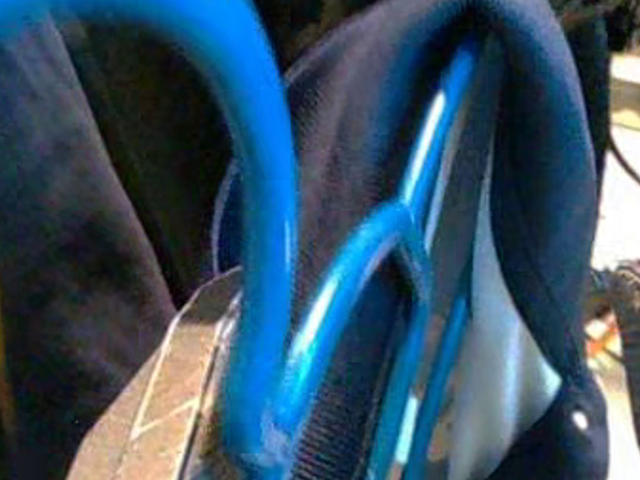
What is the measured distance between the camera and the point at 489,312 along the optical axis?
0.20 m

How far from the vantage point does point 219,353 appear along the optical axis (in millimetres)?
81

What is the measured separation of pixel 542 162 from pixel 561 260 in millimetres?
33

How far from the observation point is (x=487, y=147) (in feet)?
0.56

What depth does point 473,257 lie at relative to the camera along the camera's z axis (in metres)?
0.19

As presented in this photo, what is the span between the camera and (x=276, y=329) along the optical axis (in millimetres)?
72

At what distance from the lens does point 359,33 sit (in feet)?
0.44

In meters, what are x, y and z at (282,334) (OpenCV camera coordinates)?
(-0.003, 0.009, 0.073)

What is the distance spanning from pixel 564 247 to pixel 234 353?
131 mm

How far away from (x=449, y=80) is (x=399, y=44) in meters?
0.01

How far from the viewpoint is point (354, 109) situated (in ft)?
0.43

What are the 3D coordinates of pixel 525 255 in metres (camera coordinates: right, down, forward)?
(0.051, 0.004, 0.190)

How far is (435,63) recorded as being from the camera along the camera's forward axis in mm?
141

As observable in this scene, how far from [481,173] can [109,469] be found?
121mm

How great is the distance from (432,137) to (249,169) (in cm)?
7.4

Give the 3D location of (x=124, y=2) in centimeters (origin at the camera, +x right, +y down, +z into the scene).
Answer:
(-1.4, -1.7, 5.5)

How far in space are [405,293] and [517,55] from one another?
54mm

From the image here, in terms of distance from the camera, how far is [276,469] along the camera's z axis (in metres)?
0.08
